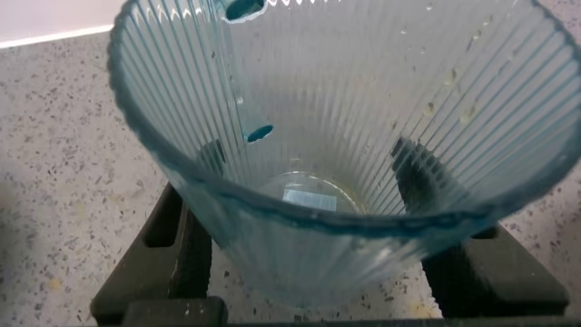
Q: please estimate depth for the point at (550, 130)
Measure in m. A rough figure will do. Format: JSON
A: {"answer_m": 0.06}
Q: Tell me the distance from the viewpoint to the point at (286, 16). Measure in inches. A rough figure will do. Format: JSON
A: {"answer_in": 4}
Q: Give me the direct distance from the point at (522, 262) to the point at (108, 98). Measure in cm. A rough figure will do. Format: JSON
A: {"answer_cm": 23}
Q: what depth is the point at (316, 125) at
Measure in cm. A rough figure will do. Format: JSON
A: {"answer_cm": 14}
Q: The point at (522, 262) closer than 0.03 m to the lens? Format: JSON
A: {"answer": false}
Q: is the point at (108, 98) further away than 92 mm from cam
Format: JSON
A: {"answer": true}
